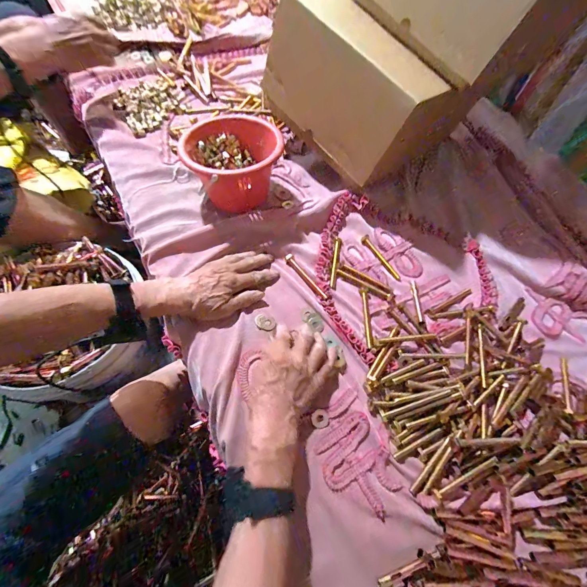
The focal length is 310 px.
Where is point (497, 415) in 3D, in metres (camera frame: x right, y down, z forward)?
(0.296, 0.177, 0.450)

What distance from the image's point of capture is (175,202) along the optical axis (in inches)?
23.34

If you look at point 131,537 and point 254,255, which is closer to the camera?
point 254,255

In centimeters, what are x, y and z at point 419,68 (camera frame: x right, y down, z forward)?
(27.3, -48.6, 67.2)

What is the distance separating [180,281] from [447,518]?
481mm

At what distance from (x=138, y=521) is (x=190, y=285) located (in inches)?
21.45

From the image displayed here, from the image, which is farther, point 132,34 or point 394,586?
point 132,34

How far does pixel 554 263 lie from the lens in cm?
58.8

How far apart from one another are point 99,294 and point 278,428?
274mm

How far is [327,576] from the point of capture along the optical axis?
14.58 inches

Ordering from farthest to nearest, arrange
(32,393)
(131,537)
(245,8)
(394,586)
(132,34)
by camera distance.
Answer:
(245,8) → (132,34) → (131,537) → (32,393) → (394,586)

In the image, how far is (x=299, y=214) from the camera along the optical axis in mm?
574

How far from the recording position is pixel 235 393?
0.45m

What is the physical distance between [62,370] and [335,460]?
47.2cm

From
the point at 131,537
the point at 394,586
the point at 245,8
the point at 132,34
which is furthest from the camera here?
the point at 245,8

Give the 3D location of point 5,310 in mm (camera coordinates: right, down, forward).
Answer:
(-293, 17, 316)

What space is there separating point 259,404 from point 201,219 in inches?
14.08

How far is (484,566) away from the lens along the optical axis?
373mm

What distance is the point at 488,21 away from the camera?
699 millimetres

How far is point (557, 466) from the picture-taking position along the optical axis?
0.42 metres

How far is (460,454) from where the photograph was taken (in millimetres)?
421

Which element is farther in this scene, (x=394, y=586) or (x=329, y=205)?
(x=329, y=205)

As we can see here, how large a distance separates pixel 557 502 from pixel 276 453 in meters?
0.39
